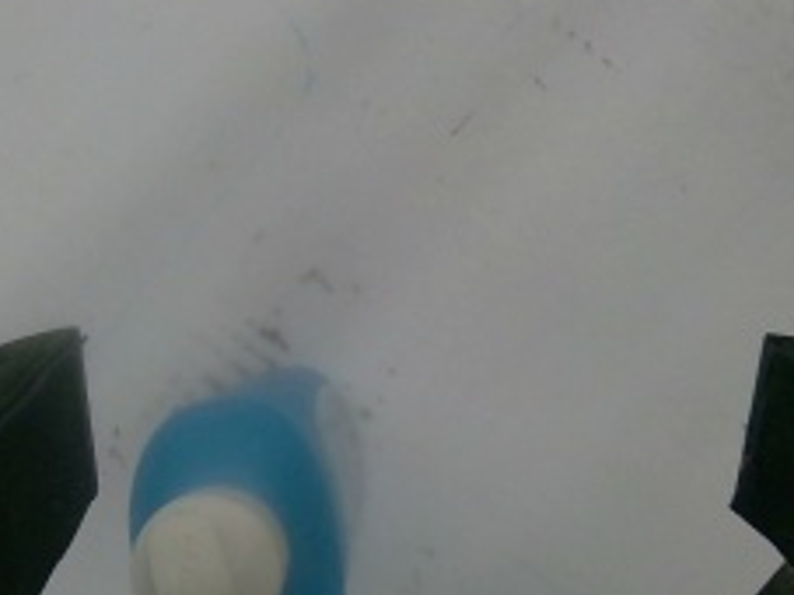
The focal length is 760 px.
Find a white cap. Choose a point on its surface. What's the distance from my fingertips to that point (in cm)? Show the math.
Where the fingertips would meet: at (405, 355), depth ≈ 11.2 cm
White cap: at (208, 568), depth ≈ 15.6 cm
Ahead = object depth - fingertip depth = 15.6 - 11.2 = 4.4 cm
Right of the fingertips ≈ -3.6 cm
Down from the fingertips ≈ 4.6 cm
Distance = √(ahead² + right² + down²) = √(4.4² + (-3.6)² + 4.6²) = 7.3 cm
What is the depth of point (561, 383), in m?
0.343
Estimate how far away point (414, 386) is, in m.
0.346
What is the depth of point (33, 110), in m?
0.359
